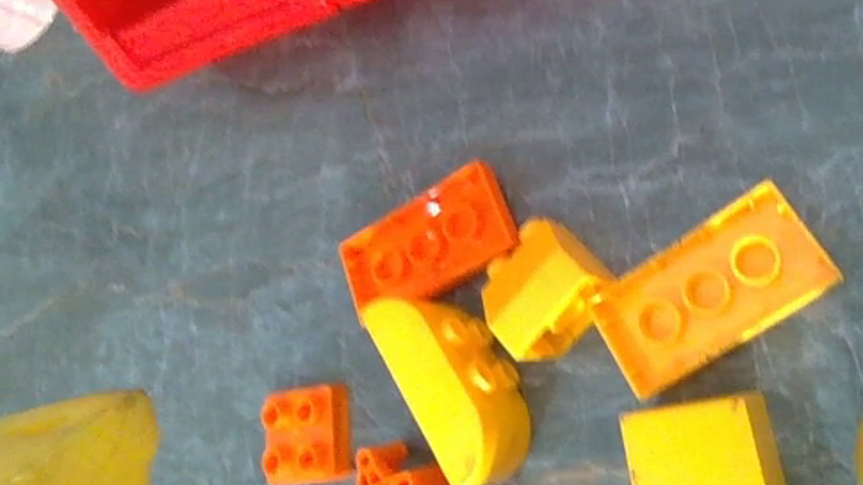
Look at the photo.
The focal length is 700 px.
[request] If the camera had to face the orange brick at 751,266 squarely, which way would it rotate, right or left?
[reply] right
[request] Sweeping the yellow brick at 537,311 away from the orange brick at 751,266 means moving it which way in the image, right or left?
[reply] left
